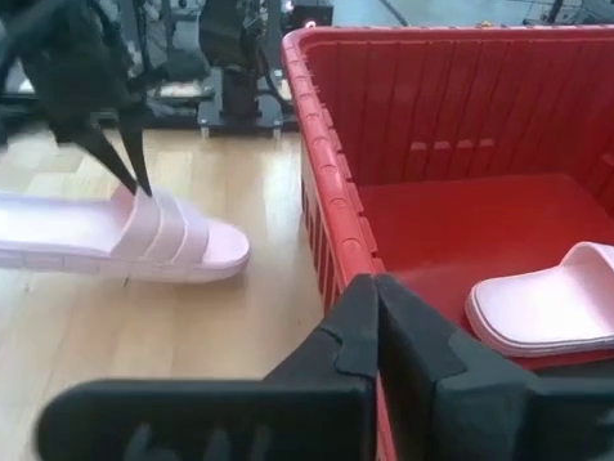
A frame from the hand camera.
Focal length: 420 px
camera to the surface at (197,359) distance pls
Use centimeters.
37.9 centimeters
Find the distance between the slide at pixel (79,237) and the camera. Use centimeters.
36.6 centimeters
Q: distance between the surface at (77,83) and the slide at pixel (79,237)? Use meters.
0.133 meters
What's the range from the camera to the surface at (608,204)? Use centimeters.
52.9 centimeters
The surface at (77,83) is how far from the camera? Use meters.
0.296 meters
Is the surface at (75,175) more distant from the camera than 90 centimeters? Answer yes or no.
No
